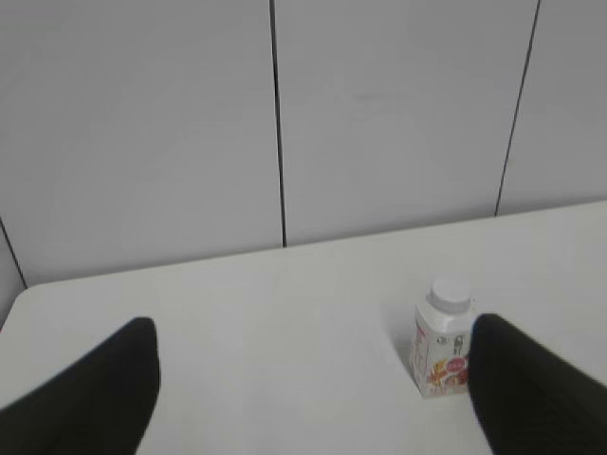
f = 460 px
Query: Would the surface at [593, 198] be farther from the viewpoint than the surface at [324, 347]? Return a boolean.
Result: true
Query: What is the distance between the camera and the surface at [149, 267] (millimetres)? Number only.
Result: 666
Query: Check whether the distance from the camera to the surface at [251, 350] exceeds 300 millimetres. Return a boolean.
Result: true
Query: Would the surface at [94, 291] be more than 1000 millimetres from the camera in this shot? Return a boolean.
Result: false
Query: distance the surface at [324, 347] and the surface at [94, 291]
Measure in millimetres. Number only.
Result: 323
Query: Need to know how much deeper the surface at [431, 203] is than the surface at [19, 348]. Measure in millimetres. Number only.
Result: 203
